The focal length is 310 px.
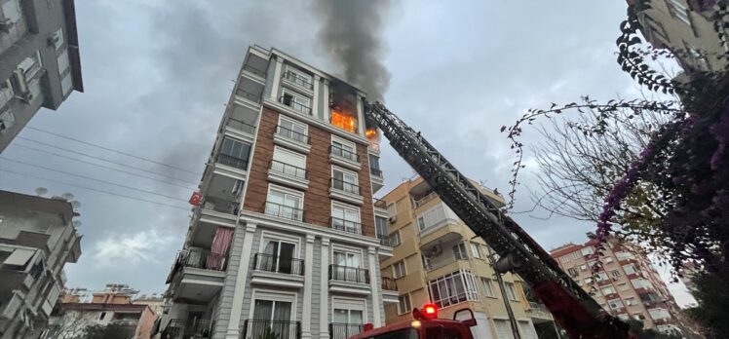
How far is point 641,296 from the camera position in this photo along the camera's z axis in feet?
167

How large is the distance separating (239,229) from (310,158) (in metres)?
6.80

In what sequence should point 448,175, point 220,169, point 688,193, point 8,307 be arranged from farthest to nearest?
point 8,307 → point 220,169 → point 448,175 → point 688,193

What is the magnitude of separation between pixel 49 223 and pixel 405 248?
1199 inches

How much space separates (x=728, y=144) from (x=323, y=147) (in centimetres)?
1976

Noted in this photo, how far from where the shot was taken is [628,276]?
2089 inches

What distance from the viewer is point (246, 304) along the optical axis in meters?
13.5

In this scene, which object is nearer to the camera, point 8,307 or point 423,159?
point 423,159

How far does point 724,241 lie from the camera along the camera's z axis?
11.4ft

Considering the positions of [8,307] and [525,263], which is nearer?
[525,263]

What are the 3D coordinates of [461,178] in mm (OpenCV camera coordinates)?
(3715, 355, 11914)

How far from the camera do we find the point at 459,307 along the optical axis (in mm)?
22234

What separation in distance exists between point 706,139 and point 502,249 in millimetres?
7783

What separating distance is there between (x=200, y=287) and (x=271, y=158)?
769 centimetres

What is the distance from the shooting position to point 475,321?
555 centimetres

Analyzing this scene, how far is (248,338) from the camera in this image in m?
12.7

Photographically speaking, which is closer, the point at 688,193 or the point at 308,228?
the point at 688,193

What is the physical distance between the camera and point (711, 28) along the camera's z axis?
18.7 feet

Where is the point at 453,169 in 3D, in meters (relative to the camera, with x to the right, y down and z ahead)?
(3.51, 0.02, 12.26)

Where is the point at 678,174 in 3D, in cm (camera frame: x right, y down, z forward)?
(341, 6, 338)

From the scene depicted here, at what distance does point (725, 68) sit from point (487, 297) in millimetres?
23503

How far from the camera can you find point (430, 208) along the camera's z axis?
92.0ft

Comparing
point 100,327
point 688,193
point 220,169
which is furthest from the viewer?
point 100,327
